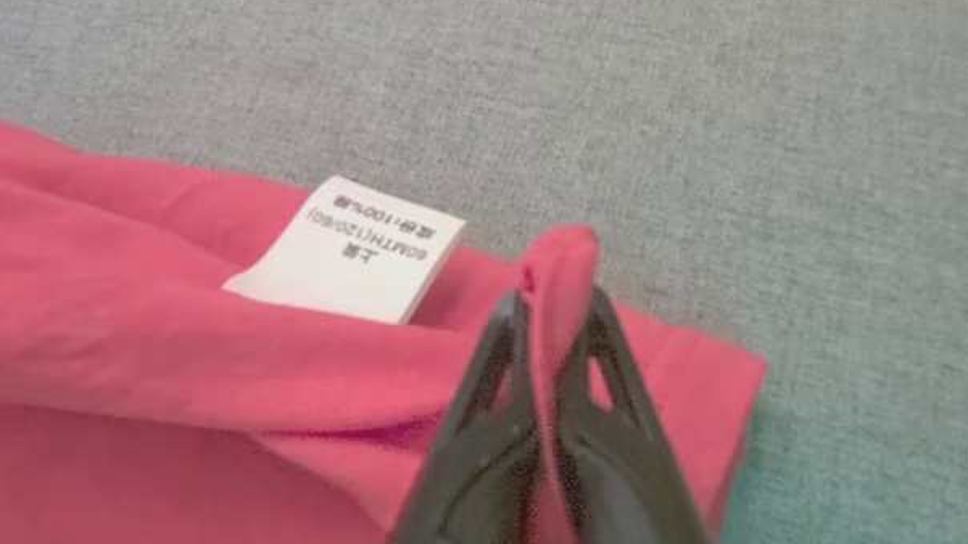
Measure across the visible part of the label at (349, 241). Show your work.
Actual size ≈ 2.2 cm
Edge pixels: (326, 311), (368, 187)
Size in pixels = √((368 − 326)² + (311 − 187)²) = 131 px
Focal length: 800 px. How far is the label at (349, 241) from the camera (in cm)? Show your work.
Depth = focal length × actual size / size in pixels = 800 × 2.2 / 131 = 13.4 cm
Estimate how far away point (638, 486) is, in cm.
7.0
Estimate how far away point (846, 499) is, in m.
0.143
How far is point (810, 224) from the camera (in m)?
0.171
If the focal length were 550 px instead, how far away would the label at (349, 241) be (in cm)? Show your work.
Depth = focal length × actual size / size in pixels = 550 × 2.2 / 131 = 9.2 cm
